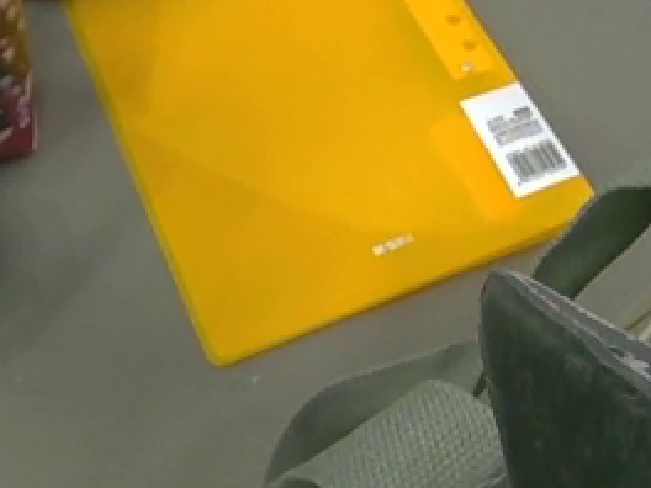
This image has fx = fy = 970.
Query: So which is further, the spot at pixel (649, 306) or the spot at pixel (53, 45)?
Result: spot at pixel (53, 45)
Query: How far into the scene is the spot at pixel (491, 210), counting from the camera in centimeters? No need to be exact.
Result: 57
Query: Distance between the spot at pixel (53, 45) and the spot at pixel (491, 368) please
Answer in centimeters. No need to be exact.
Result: 52
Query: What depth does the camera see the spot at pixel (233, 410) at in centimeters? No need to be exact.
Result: 52
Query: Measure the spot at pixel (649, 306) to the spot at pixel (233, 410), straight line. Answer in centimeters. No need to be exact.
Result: 30
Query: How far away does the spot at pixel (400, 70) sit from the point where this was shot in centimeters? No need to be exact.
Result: 61
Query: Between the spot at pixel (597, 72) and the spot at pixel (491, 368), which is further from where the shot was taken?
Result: spot at pixel (597, 72)
